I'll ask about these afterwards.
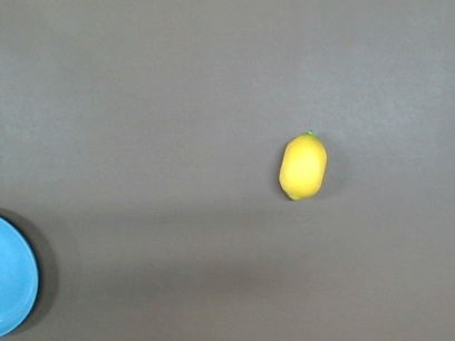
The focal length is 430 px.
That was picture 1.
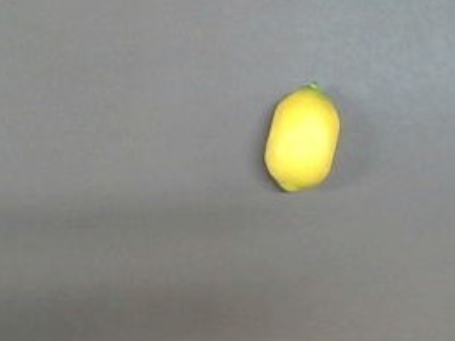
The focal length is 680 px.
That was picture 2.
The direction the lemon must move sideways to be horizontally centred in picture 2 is left.
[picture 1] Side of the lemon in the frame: right.
